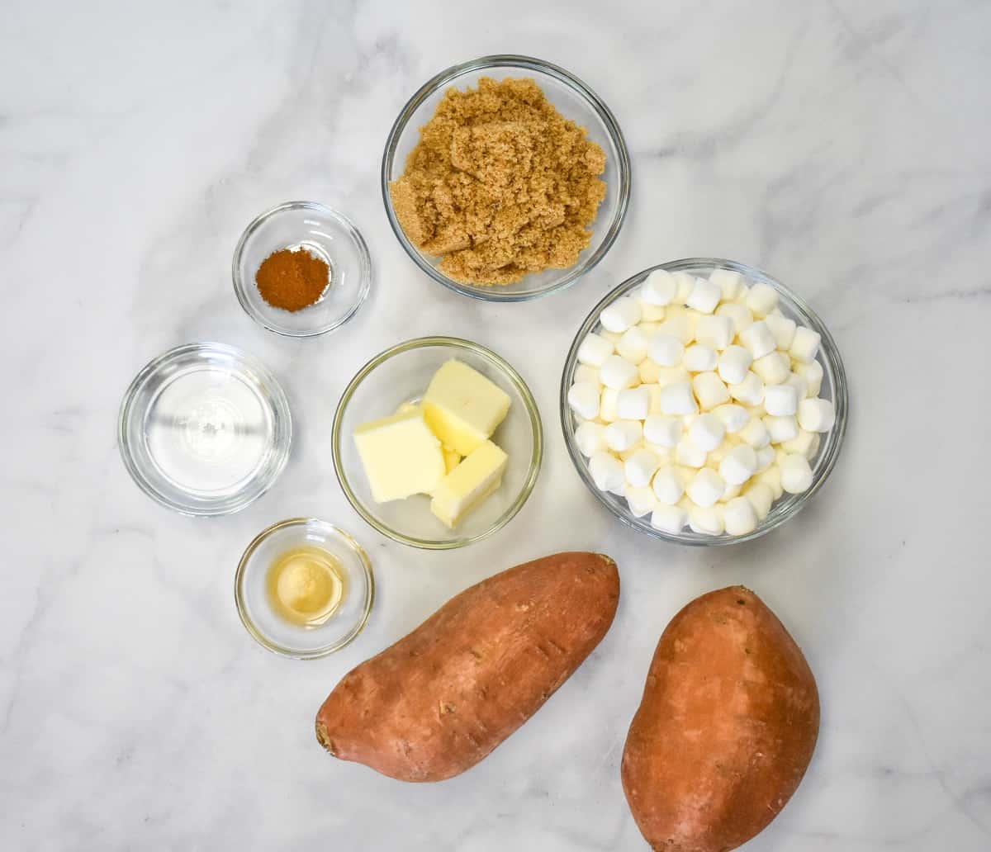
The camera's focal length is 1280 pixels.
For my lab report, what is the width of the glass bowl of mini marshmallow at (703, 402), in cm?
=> approximately 11.7 centimetres
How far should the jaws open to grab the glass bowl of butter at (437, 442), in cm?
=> approximately 9.1 centimetres
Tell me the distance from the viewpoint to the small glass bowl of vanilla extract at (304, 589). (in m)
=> approximately 0.572 metres
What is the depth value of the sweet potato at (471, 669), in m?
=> approximately 0.525 metres
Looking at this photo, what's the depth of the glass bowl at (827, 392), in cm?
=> approximately 55.3 centimetres
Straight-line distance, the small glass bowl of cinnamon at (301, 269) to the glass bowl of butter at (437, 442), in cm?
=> approximately 10.1 centimetres
